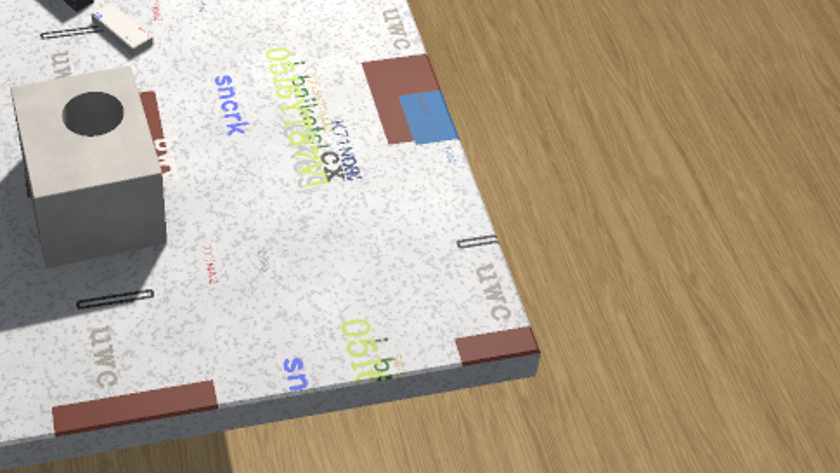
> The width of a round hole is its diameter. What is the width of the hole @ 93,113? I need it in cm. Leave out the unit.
4.0
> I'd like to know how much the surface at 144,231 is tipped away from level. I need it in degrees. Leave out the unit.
90
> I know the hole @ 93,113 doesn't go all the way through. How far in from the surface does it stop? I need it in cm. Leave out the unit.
2.8
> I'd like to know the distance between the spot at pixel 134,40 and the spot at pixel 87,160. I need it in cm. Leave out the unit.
18.4
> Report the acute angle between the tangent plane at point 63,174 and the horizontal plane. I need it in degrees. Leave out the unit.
0
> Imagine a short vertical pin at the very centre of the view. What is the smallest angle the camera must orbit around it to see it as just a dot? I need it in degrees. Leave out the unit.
39
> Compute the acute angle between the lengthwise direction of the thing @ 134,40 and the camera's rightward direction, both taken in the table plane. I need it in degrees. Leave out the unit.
45
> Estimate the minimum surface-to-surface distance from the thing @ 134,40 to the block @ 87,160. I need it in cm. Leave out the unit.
7.9
